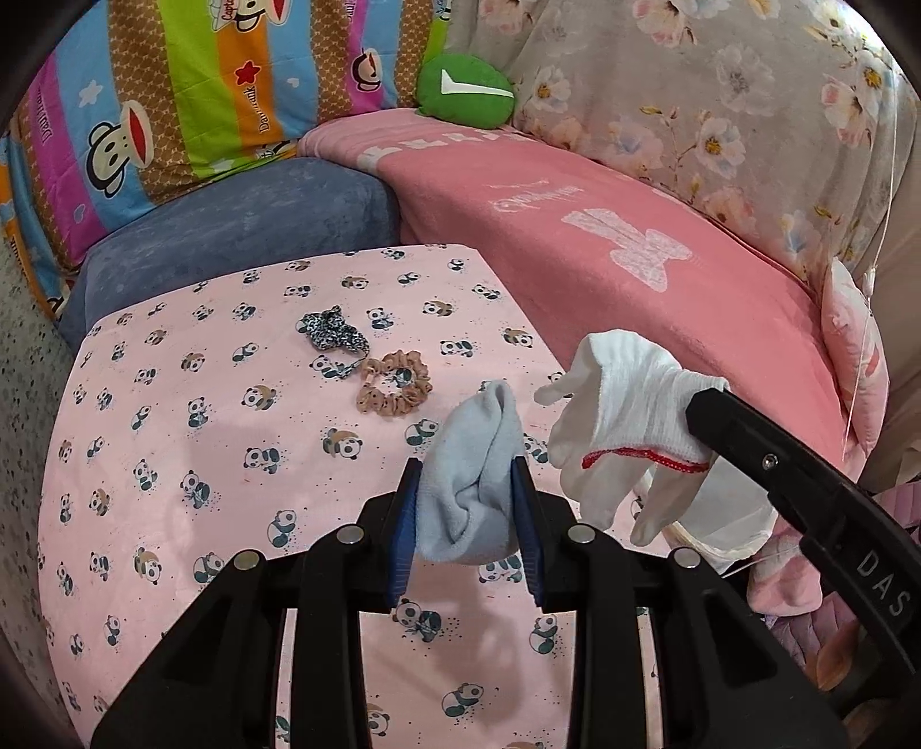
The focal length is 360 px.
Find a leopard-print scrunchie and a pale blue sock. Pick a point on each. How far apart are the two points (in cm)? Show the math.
Leopard-print scrunchie: pixel (331, 332), depth ≈ 34.1 cm
Pale blue sock: pixel (478, 461), depth ≈ 10.5 cm
Offset in the image plane ≈ 16.0 cm
Depth offset = 34.1 - 10.5 = 23.6 cm
Total distance = √(offset in the image plane² + depth offset²) = √(16.0² + 23.6²) = 28.5 cm
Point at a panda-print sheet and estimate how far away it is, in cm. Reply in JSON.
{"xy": [173, 461], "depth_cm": 23.6}
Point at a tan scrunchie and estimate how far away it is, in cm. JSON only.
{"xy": [395, 386], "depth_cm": 33.6}
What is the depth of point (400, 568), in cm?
7.6
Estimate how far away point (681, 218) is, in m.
0.73
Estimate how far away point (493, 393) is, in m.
0.12
